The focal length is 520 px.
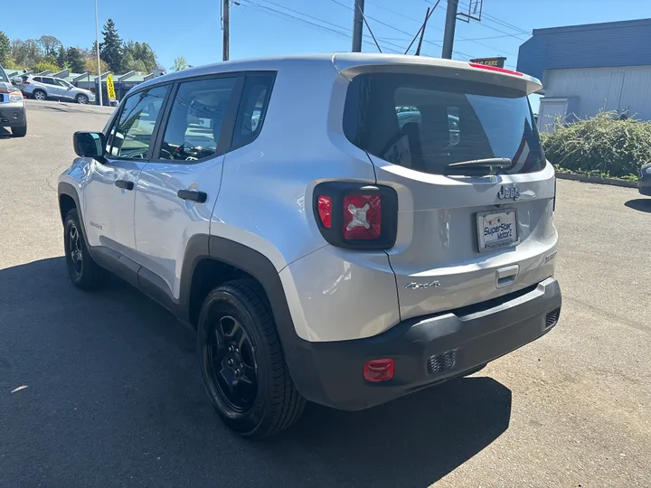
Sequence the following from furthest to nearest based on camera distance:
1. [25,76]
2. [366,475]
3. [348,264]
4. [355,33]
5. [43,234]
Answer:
1. [25,76]
2. [355,33]
3. [43,234]
4. [366,475]
5. [348,264]

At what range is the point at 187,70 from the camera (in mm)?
3428

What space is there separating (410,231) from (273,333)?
797 millimetres

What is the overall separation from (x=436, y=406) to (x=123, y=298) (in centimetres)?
300

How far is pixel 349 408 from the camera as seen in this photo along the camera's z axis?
91.2 inches

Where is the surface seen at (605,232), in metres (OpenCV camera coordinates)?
(4.03, -0.16, 7.54)

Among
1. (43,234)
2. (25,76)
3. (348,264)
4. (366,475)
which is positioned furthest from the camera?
(25,76)

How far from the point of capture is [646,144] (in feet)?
44.4

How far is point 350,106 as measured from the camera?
2305 millimetres

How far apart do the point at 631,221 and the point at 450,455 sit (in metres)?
7.22

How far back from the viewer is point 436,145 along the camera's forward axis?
2391 millimetres

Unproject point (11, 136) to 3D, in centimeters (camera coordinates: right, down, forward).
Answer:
(-883, -304, 1470)

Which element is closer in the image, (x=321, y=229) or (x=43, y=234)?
(x=321, y=229)

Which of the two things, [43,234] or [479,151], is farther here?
[43,234]

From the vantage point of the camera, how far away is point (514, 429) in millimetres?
2896

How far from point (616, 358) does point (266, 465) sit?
266 cm

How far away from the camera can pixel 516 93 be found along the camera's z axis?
291 cm

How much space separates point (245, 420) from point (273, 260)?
0.91 meters

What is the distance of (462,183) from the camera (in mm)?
2375

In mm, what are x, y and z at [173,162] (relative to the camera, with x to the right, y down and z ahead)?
(-937, -503, 3217)

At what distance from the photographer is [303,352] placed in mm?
2273

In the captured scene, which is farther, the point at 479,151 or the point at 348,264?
the point at 479,151

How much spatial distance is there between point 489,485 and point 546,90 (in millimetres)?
32557
